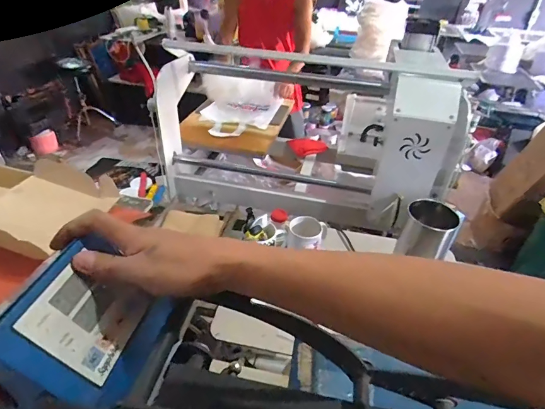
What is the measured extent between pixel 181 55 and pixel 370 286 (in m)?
1.130

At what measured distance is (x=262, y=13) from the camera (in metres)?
1.727

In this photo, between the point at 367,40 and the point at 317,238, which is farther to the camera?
the point at 367,40

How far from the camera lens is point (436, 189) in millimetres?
1070

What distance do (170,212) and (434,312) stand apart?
2.822 ft

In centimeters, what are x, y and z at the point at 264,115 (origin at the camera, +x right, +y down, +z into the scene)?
(-3.4, -38.8, 152.8)

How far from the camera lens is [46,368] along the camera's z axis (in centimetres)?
25.9

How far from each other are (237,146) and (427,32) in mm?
787

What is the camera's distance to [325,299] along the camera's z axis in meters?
0.275

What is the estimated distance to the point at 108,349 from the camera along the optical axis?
0.970 ft

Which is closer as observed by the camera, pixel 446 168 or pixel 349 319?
pixel 349 319

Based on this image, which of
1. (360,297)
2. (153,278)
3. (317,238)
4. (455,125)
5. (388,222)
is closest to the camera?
(360,297)

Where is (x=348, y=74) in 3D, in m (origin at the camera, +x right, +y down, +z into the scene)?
(0.255, -0.435, 1.180)

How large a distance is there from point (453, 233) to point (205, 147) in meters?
1.004

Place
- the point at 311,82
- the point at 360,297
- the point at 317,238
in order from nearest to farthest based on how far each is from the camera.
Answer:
1. the point at 360,297
2. the point at 317,238
3. the point at 311,82

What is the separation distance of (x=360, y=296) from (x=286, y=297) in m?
0.059

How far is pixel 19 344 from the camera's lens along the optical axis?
249mm

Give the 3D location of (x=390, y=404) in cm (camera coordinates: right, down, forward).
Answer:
(13.0, 22.1, 38.7)

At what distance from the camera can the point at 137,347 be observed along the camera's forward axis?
0.314m

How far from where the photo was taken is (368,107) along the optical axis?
147.4cm

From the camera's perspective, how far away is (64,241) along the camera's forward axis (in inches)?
12.14

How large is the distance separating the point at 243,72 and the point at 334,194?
529 mm

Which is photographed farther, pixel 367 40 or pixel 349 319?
pixel 367 40
